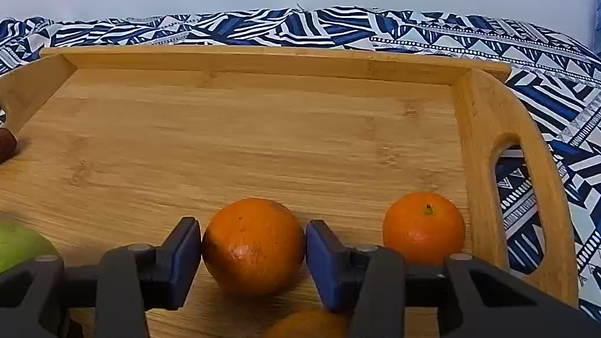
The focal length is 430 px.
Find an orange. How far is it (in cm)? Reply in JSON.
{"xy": [253, 241], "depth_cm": 13.1}
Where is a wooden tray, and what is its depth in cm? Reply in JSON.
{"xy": [131, 140], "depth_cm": 26.1}
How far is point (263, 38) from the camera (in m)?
0.380
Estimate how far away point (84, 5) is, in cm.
52.7
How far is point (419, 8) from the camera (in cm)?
45.2
